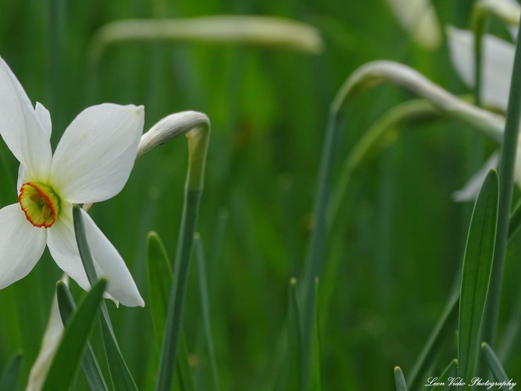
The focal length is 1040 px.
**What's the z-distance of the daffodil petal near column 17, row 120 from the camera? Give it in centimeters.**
24.1 centimeters.

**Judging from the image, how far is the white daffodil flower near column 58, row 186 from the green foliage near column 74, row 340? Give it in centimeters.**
3.9 centimeters.

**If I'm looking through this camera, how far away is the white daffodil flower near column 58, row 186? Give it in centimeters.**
24.8 centimeters.

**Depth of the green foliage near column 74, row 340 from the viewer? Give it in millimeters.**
229 millimeters.

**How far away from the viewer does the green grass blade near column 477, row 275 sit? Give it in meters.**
0.261 meters.

